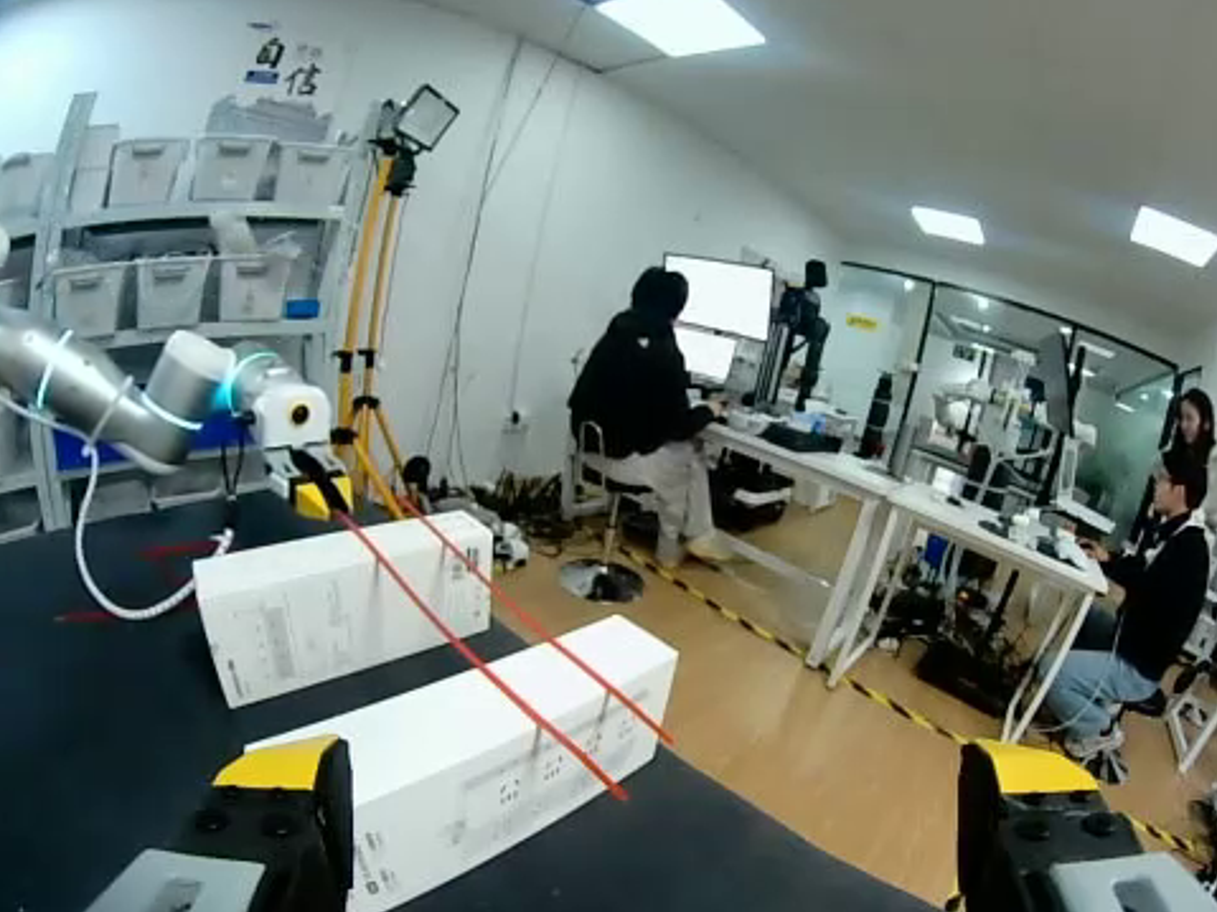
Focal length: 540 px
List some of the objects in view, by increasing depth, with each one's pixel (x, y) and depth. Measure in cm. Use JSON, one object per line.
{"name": "white cardboard box", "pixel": [278, 618], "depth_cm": 33.7}
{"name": "white storage bin", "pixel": [306, 174], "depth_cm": 127.3}
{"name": "white desk", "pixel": [913, 506], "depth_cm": 156.1}
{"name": "white desk", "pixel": [842, 473], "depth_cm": 175.9}
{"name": "computer monitor", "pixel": [730, 298], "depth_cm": 237.2}
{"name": "computer monitor", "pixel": [707, 356], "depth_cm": 255.8}

